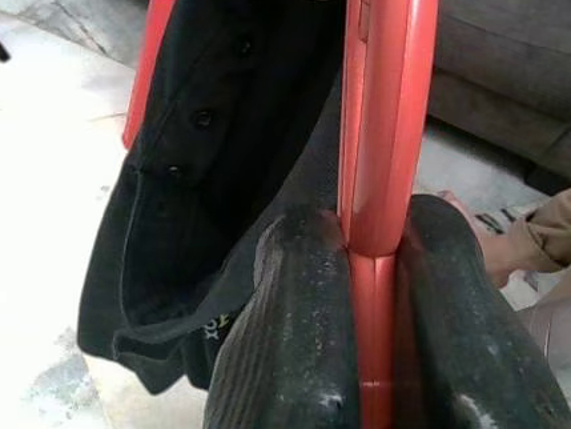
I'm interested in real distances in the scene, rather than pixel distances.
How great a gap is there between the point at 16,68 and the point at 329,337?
1180 mm

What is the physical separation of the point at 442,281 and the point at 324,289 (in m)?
0.015

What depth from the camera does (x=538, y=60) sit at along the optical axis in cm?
99.9

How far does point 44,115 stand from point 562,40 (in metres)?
0.984

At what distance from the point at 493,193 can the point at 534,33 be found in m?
0.382

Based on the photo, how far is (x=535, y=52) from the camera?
990mm

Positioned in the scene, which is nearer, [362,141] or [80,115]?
[362,141]

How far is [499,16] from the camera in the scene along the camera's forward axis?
3.166 feet

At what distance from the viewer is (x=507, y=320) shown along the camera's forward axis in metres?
0.063

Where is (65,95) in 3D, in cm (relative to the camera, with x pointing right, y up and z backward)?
(-42.3, 23.1, -106.3)

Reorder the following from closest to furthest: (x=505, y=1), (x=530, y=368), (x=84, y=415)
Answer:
1. (x=530, y=368)
2. (x=84, y=415)
3. (x=505, y=1)

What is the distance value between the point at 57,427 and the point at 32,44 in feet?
2.538

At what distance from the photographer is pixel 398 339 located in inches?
2.89

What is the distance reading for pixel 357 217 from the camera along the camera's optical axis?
78 mm

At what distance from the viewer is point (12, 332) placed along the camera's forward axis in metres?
0.782

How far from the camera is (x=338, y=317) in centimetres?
6.5

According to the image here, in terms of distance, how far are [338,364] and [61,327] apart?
2.705 ft

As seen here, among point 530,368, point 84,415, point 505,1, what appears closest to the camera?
point 530,368

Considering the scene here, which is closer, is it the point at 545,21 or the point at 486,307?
the point at 486,307

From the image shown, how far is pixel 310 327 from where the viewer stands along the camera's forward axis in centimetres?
6.2

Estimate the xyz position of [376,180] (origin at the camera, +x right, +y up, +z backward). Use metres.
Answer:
(0.013, 0.005, -0.074)

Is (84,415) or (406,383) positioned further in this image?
(84,415)

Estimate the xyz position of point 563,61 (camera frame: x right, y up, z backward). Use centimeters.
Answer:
(53.9, 29.4, -99.3)
